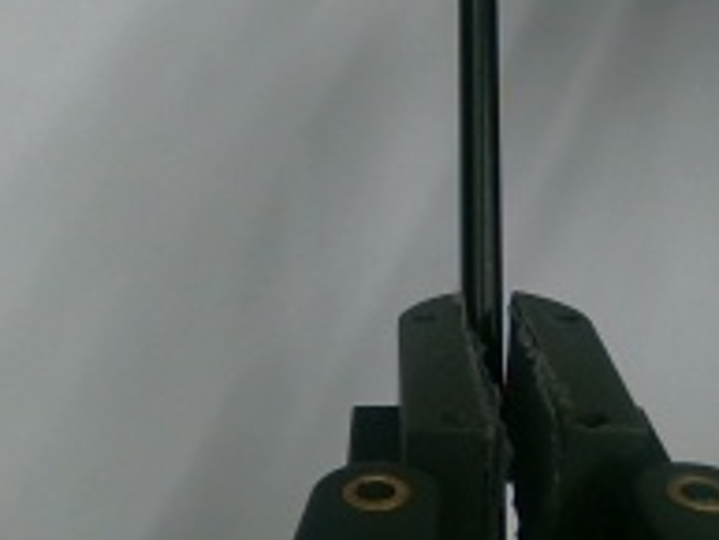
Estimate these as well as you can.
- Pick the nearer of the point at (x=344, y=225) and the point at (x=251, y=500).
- the point at (x=251, y=500)
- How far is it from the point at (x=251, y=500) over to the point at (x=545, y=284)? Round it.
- 4 inches
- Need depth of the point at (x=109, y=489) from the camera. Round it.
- 7 inches
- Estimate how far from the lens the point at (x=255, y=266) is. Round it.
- 8 inches
